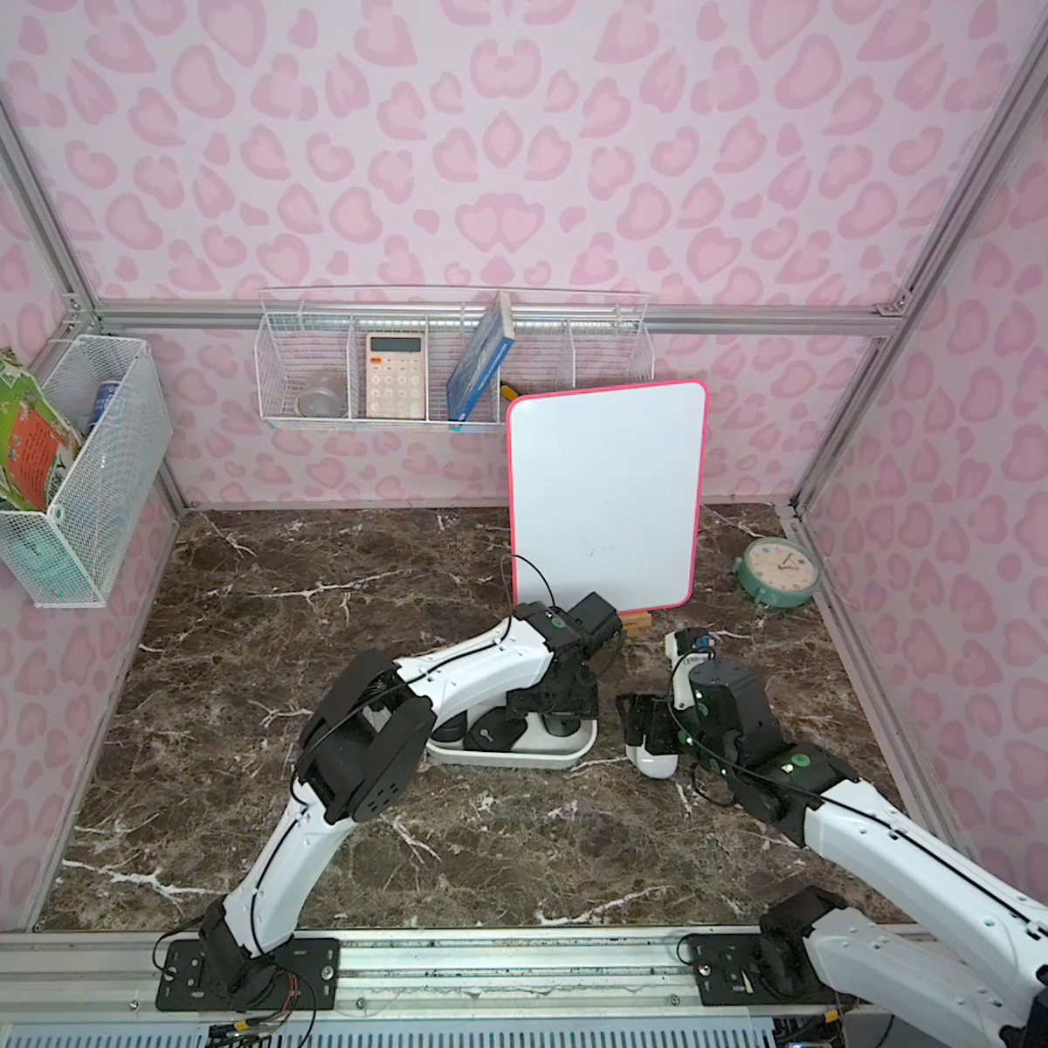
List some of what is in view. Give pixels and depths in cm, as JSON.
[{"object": "white computer mouse", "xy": [657, 766], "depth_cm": 89.8}, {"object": "mint green alarm clock", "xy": [775, 573], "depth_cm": 109.0}, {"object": "pink framed whiteboard", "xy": [606, 492], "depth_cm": 91.3}, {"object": "aluminium front rail", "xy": [623, 971], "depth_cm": 76.3}]
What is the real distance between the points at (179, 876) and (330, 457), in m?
0.703
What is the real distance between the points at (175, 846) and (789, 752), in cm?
74.3
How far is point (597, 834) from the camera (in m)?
0.851
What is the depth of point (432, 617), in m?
1.066
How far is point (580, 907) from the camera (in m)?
0.797
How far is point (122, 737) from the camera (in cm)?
94.5
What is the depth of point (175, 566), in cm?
114.8
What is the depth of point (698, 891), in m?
0.807
